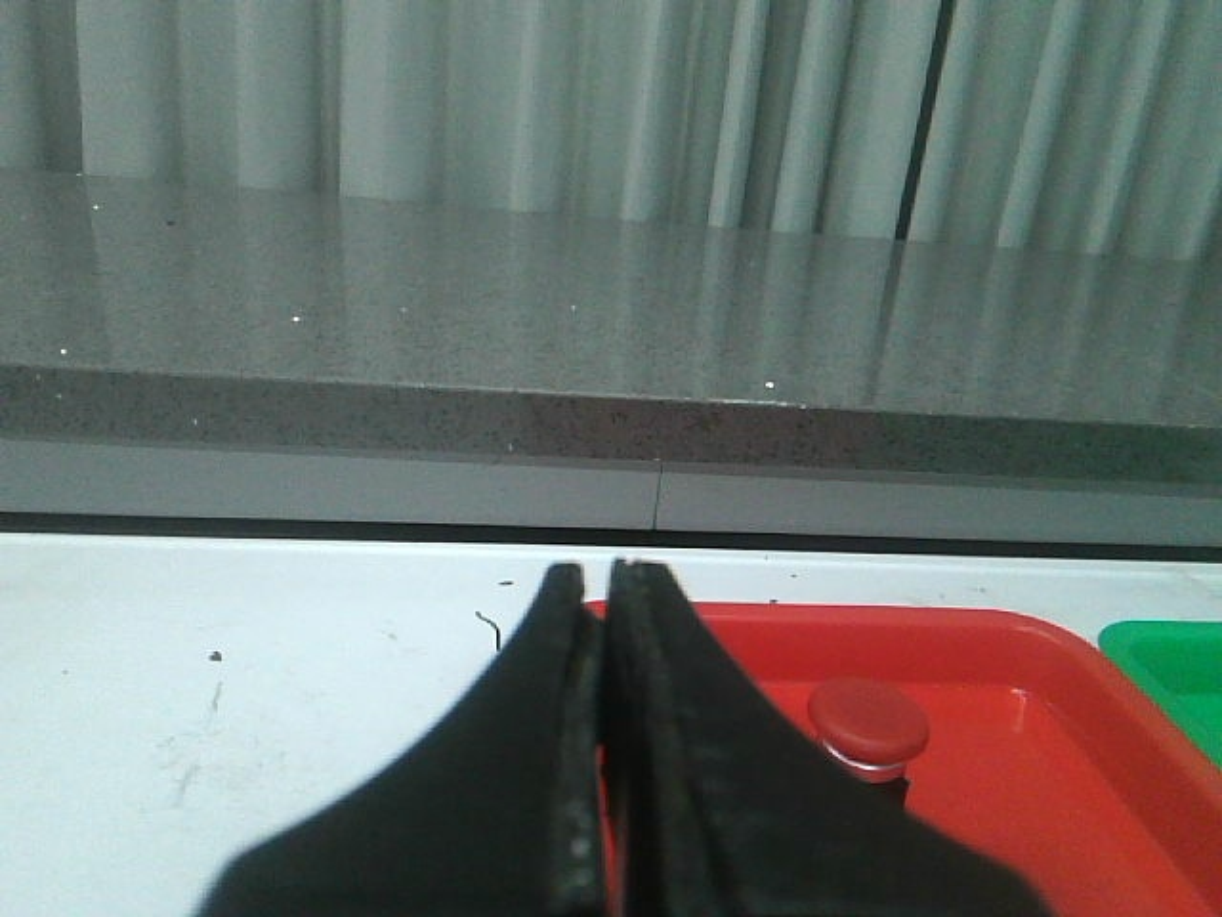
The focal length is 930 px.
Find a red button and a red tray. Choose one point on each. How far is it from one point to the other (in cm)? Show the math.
Red button: at (863, 717), depth ~ 30.4 cm
Red tray: at (1051, 765), depth ~ 40.2 cm
Gap in the image plane ~ 11.7 cm
Depth gap = 40.2 - 30.4 = 9.8 cm
Straight-line distance = sqrt(gap in the image plane**2 + depth gap**2) = sqrt(11.7**2 + 9.8**2) = 15.3 cm
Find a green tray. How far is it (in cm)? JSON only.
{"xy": [1173, 658], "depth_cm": 45.7}
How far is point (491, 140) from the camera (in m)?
1.106
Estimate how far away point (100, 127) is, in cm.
104.9
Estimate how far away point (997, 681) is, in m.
0.452
